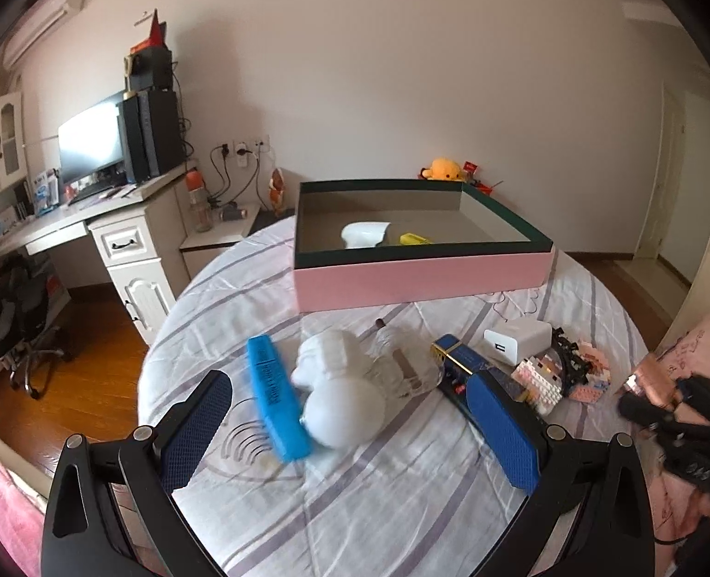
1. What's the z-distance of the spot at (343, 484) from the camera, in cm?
13.0 centimeters
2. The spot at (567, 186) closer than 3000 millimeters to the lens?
yes
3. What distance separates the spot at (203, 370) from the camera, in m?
0.189 meters
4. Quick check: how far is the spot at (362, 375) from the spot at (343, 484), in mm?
66 millimeters
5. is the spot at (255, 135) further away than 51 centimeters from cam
yes
